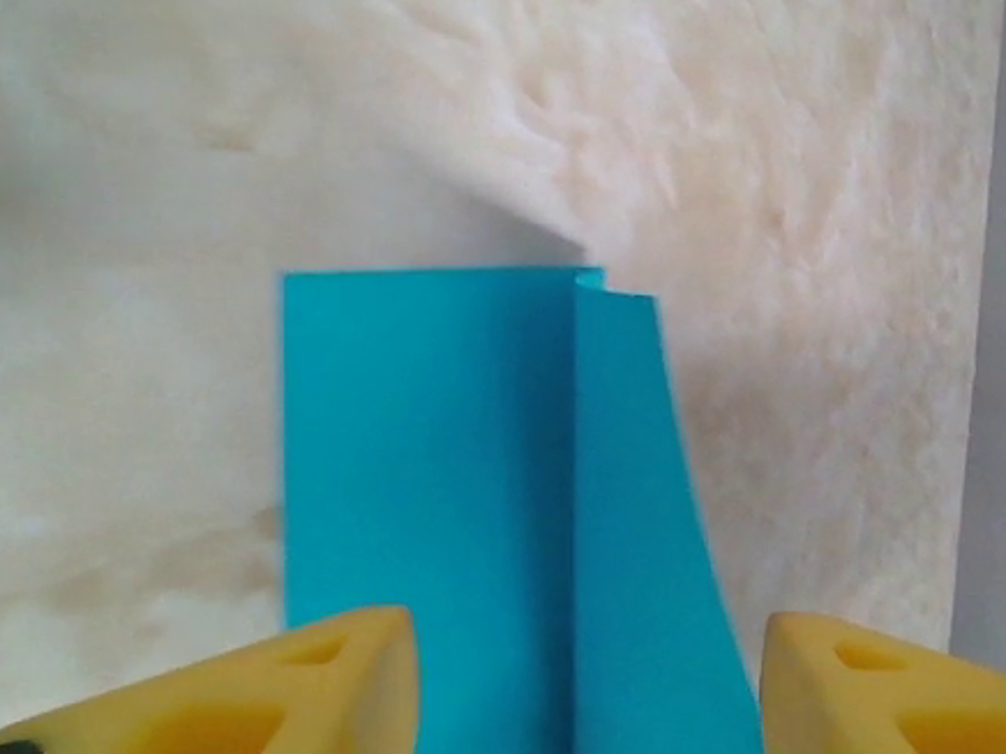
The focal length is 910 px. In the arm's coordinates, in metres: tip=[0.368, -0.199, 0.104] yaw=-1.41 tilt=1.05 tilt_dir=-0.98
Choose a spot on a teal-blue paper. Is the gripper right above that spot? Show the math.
Teal-blue paper: at (488, 478)
Spot straight below the gripper: (110, 513)
Error right in the image ≈ 0.089 m
Error up in the image ≈ -0.013 m, ignoring height (the point only appears above the landing spot because of the viewpoint)
Image right, in the arm's axes = (cos(yaw), sin(yaw)) = (cos(-1.41), sin(-1.41)) = (0.160, -0.987)
Image up, in the arm's axes = (-sin(yaw), cos(yaw)) = (0.987, 0.160)
Move = error right · image right + error up · image up = 0.089 · (0.160, -0.987) + (-0.013) · (0.987, 0.160) = (0.001, -0.090) m
Goal = tip + move = (0.368, -0.199) + (0.001, -0.090) = (0.369, -0.289) m
Distance to move = √(0.001² + (-0.090)²) = 0.090 m
Lined up (within 0.02 m)? 0.090 ≥ 0.02, so no
